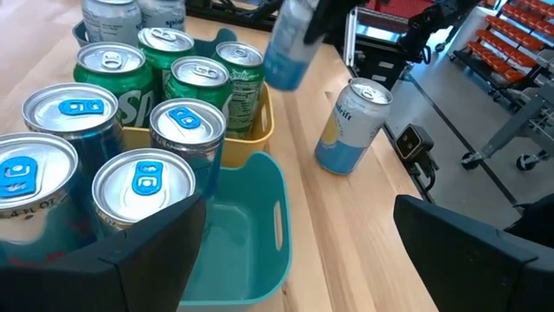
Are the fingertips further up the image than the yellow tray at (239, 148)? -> No
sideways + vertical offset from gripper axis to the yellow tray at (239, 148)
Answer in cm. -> 5.3 cm to the left, then 3.5 cm down
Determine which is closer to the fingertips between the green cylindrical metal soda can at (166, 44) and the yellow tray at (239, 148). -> The yellow tray
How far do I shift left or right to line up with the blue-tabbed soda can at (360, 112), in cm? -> 8.4 cm to the right
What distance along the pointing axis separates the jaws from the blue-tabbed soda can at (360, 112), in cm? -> 23.1 cm
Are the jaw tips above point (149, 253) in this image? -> Yes
